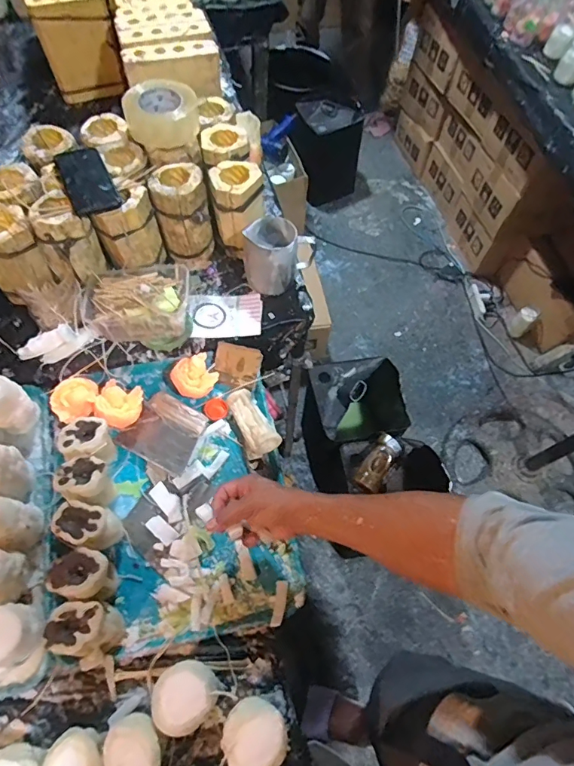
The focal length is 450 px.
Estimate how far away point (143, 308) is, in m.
0.729
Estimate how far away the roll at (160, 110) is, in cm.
81.4
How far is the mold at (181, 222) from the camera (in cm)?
82.5
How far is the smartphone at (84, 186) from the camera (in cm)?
74.6
